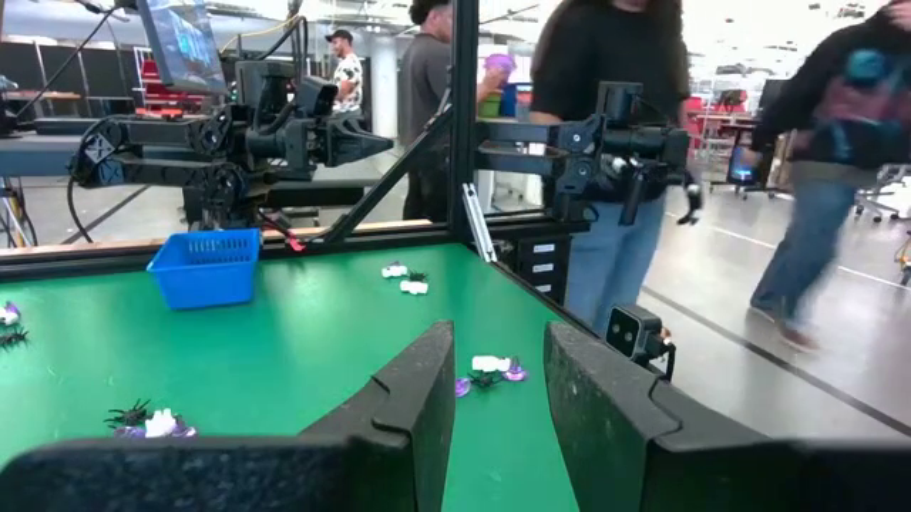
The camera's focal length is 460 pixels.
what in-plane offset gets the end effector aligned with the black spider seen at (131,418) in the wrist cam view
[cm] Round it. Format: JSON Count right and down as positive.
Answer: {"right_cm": -26, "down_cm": 18}
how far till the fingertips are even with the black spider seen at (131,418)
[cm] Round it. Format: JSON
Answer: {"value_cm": 19}
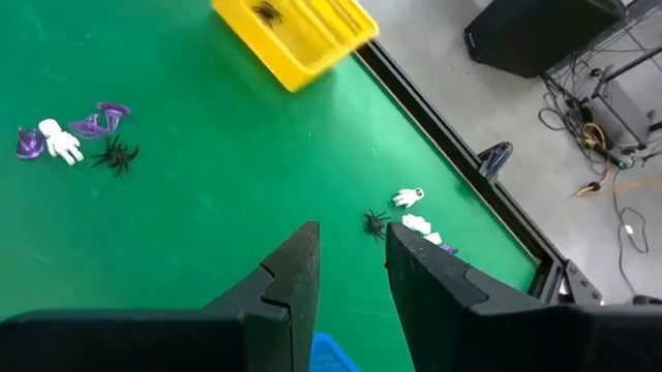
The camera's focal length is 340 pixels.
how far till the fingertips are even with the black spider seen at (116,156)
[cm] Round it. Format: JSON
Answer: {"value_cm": 15}
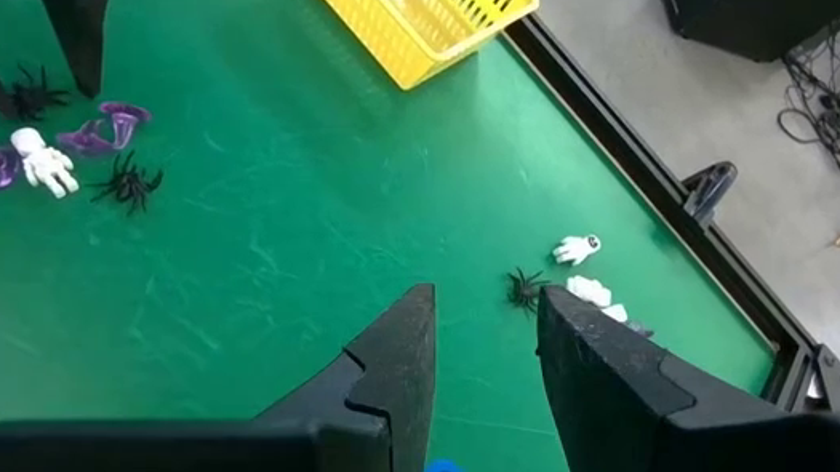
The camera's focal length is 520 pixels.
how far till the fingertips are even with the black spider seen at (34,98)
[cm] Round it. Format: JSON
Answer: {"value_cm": 17}
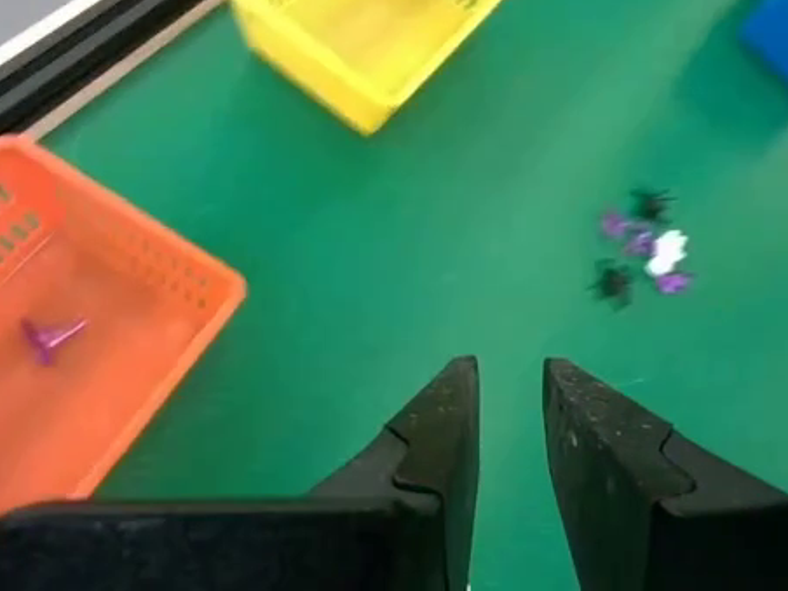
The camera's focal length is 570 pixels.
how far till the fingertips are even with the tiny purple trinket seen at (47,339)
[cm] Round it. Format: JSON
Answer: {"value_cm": 13}
